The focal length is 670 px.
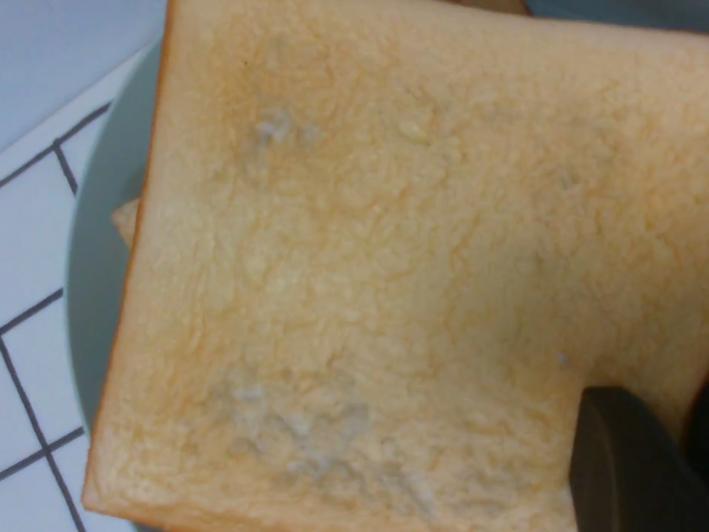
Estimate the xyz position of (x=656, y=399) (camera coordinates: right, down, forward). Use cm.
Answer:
(5.1, 2.3, 11.0)

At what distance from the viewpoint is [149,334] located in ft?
0.392

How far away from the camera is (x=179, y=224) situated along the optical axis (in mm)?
121

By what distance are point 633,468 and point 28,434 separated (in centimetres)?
19.0

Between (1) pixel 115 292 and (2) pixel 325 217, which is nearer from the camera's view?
(2) pixel 325 217

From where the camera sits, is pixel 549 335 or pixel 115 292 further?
pixel 115 292

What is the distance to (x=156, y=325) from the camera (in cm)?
12.0

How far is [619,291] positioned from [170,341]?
0.079 meters

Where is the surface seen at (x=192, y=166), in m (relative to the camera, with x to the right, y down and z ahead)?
(-0.029, -0.018, 0.121)

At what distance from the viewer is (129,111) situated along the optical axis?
18.6cm

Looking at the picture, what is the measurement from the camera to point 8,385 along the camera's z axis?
0.219 metres

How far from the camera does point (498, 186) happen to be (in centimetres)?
11.6

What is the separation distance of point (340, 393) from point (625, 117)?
6.9 cm

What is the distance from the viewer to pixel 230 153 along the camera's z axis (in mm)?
121

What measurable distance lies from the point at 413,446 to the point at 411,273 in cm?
3.1

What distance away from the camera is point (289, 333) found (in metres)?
0.120

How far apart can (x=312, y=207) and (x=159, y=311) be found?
3.2 cm

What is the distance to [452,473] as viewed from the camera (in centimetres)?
11.7

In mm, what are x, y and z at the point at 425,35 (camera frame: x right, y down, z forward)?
(13, -41, 119)

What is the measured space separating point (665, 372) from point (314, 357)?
0.199ft

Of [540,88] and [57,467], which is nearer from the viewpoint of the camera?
[540,88]
